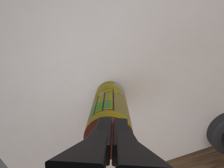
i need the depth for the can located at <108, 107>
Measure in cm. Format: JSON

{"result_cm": 17.3}

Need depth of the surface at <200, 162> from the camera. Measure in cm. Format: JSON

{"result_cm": 35.8}

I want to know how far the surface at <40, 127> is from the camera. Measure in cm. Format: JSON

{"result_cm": 30.7}

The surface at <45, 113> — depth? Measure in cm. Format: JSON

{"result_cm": 29.7}

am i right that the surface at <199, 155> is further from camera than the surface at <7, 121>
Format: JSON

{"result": true}

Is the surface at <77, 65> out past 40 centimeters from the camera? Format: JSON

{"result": false}

